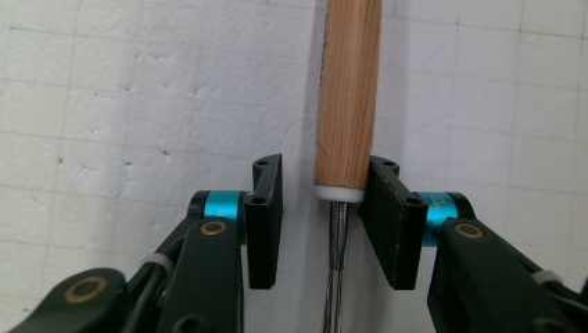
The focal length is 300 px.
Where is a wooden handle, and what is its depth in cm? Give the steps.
Location: (354, 15)
Edges: (321, 90), (375, 95)
Apparent size = √((375 − 321)² + (95 − 90)²) = 54 px
Real size ≈ 1.5 cm
Distance = focal length × real size / apparent size = 300 × 1.5 / 54 = 8.3 cm
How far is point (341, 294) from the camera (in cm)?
10.8
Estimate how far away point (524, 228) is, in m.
0.110
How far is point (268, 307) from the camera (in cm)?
10.8
